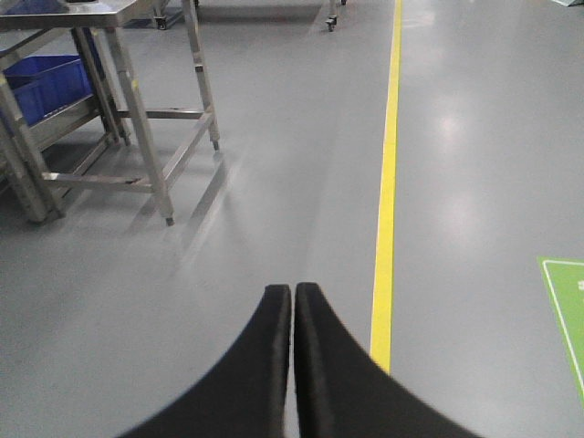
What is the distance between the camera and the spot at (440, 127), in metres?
2.20 m

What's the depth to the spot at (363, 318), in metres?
1.32 m

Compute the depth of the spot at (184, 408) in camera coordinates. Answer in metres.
0.07 m

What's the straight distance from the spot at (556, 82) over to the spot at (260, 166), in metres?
1.75 m

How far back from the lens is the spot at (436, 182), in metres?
1.84 m

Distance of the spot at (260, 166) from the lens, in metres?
2.01 m

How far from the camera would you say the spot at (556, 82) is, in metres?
2.51 m

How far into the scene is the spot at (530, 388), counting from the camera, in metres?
1.13 m

